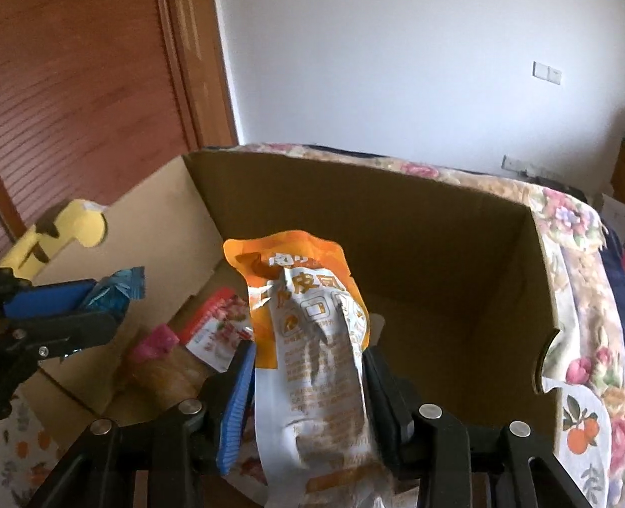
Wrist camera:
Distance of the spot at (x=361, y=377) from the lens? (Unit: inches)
4
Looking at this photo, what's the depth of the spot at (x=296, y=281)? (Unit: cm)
13
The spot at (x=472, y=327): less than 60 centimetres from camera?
yes
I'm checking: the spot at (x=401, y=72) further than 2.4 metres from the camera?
no
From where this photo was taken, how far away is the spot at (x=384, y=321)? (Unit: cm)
25
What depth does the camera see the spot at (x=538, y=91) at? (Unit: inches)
45
